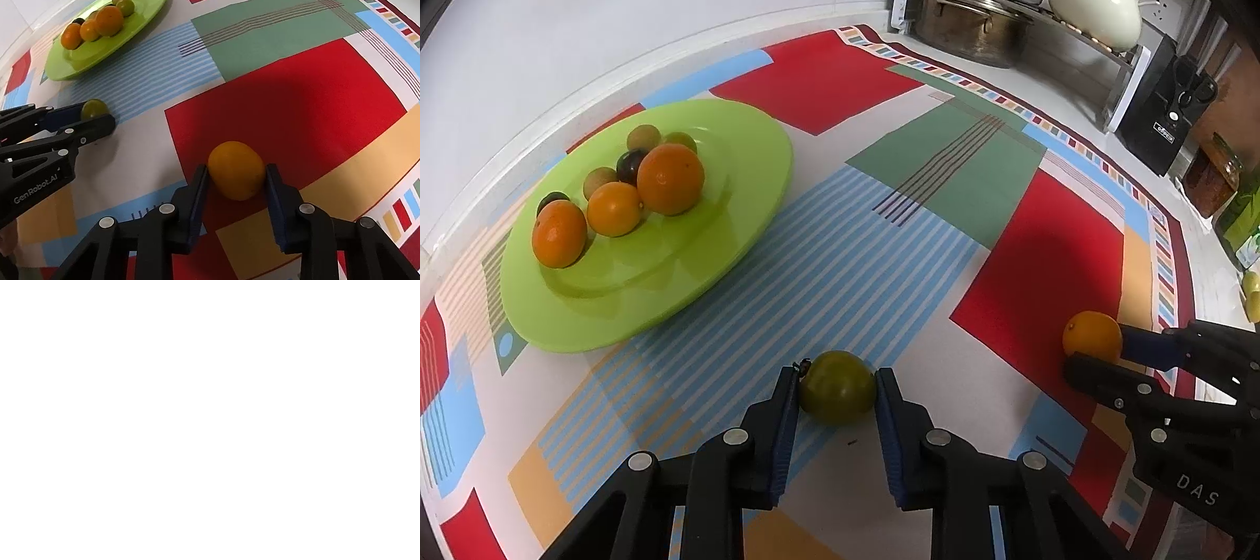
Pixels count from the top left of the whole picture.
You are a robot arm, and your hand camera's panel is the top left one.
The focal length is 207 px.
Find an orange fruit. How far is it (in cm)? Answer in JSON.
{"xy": [236, 170], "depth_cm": 10.5}
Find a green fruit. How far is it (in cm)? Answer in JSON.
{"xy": [92, 109], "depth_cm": 14.2}
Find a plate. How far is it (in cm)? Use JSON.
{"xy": [146, 1], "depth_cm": 24.5}
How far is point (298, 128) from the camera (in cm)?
14.2
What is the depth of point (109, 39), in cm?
22.0
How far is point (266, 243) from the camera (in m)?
0.106
